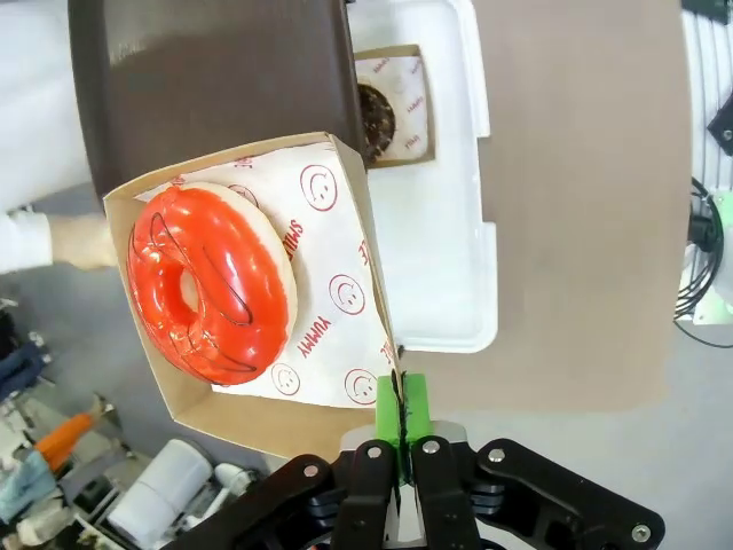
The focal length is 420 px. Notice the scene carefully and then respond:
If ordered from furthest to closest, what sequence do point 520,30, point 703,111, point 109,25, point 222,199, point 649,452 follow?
1. point 649,452
2. point 703,111
3. point 520,30
4. point 109,25
5. point 222,199

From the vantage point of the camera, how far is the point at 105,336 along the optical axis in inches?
98.83

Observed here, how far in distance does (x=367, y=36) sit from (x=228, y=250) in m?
0.38

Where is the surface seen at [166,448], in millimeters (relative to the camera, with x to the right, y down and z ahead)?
(-1472, 1243, 2650)

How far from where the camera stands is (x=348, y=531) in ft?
0.25

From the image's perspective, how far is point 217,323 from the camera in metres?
0.16

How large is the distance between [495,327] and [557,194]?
0.18 meters

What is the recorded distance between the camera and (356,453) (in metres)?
0.11

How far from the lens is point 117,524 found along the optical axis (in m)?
1.95

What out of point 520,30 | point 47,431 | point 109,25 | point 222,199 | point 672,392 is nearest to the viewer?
point 222,199

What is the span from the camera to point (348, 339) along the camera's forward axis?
7.29 inches

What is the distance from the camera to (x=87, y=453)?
130.19 inches

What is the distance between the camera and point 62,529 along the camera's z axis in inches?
108.01

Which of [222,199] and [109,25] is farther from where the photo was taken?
[109,25]

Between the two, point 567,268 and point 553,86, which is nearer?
point 553,86

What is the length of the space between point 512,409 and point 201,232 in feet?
1.90

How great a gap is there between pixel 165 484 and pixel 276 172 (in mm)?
2928

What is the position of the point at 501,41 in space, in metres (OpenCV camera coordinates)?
(0.149, -0.263, 0.388)

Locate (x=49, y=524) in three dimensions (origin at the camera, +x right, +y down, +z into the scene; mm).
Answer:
(-2873, 2216, 2474)

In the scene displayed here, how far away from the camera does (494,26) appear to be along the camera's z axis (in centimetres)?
38.3

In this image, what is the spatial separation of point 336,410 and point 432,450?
105 mm

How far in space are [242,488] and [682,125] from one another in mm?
3001
